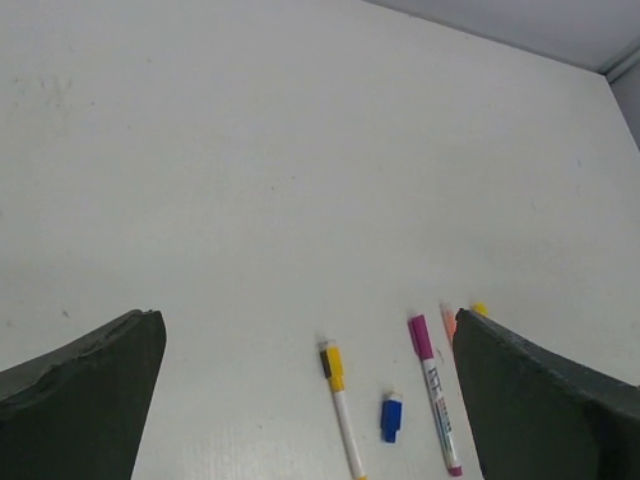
Estimate depth: the spot at pixel column 145, row 460. (in inches) Just the number.
12.8
Estimate depth: the spot at pixel column 560, row 102. (in inches) Just the number.
30.0
Estimate depth: the spot at pixel column 385, row 213. (in inches) Just the number.
20.2
Estimate depth: the spot at pixel column 36, row 474. (in inches) Just the number.
3.1
Estimate depth: the spot at pixel column 190, row 85. (in inches) Just the number.
18.9
Estimate depth: the spot at pixel column 69, row 265. (in inches) Just the number.
14.1
Range to the spot at pixel column 524, row 310, in inches? Just the number.
21.2
